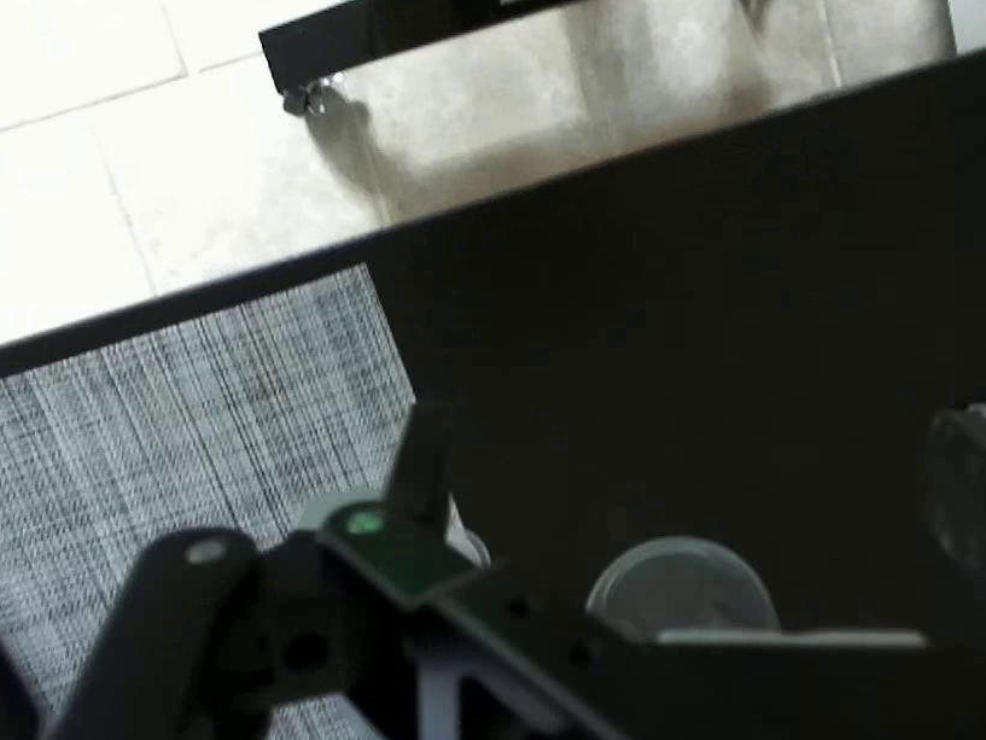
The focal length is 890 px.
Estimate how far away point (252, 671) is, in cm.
11.2
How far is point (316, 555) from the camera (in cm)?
11.4
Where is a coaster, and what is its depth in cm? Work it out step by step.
Position in the image: (684, 584)
Edge pixels: (589, 592), (762, 581)
Apparent size = sqrt((762 - 589)**2 + (592 - 581)**2) = 173 px
Physical size ~ 8.2 cm
Depth = focal length * physical size / apparent size = 890 * 8.2 / 173 = 42.2 cm
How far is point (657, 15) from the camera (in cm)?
109.1
